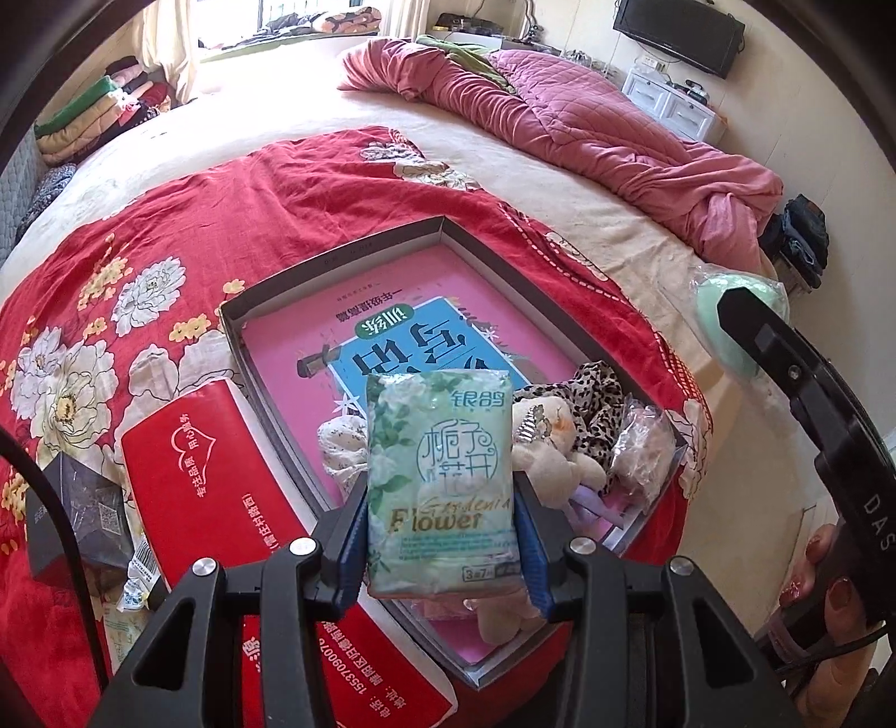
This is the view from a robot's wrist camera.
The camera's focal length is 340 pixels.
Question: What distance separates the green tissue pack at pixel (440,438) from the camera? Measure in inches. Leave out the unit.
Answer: 4.1

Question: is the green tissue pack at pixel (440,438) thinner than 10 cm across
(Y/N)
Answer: Y

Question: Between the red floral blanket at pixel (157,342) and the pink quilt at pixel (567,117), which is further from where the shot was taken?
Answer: pink quilt

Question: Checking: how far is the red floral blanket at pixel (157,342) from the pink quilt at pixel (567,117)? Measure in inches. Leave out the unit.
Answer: 29.2

